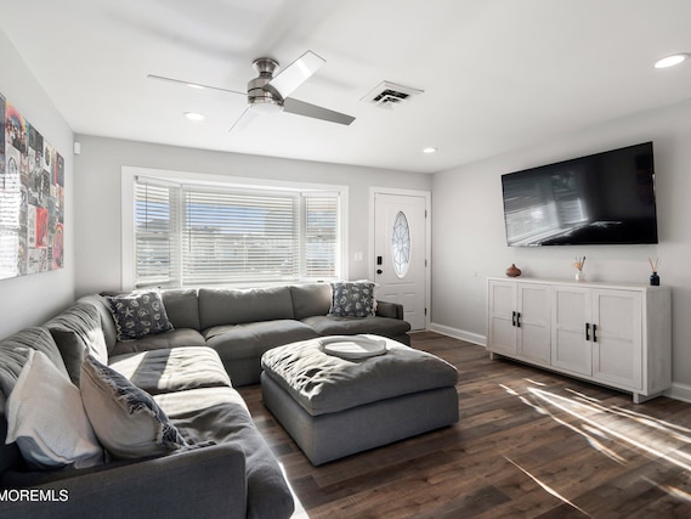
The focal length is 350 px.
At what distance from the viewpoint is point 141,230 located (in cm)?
388

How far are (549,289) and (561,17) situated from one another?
2.53 metres

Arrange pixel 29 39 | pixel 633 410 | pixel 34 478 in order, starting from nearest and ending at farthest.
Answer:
pixel 34 478 < pixel 29 39 < pixel 633 410

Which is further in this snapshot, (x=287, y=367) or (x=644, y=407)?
(x=644, y=407)

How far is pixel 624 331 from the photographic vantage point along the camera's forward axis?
3073 millimetres

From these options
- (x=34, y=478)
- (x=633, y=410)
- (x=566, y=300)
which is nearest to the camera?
(x=34, y=478)

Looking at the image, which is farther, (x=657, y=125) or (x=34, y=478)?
(x=657, y=125)

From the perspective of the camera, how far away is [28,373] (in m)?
1.08

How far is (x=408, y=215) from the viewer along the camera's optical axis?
5493 millimetres

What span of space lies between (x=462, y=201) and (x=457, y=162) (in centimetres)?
56

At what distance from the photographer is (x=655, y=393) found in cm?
304

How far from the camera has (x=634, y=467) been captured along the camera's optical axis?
6.87ft

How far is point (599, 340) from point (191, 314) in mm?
3924

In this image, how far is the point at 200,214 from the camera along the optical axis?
4259 mm

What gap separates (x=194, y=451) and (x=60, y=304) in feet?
8.99

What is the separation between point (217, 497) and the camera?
1074 mm

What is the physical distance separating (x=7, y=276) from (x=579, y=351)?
4.35 metres

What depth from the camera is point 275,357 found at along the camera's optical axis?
2.65 meters

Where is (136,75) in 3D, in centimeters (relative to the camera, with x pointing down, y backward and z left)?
(-126, -240, 144)

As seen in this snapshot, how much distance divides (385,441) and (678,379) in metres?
2.72

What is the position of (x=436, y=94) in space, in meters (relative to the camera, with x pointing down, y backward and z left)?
(-1.28, -2.77, -0.70)

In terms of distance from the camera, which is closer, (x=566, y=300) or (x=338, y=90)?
(x=338, y=90)

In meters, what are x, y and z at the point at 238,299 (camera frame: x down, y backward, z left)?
(0.45, -3.96, 1.21)
